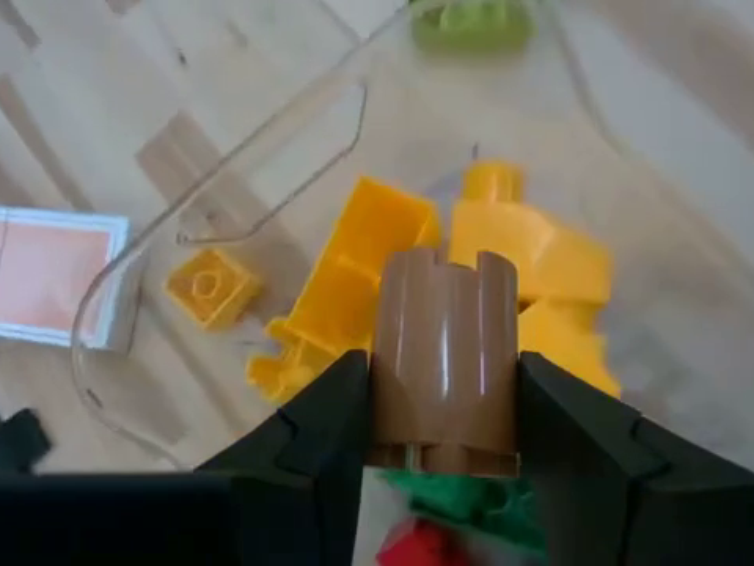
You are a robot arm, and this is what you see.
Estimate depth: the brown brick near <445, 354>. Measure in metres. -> 0.096 m
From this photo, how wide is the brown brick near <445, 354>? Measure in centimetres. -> 2.8 cm
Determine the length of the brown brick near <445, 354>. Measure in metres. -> 0.040 m
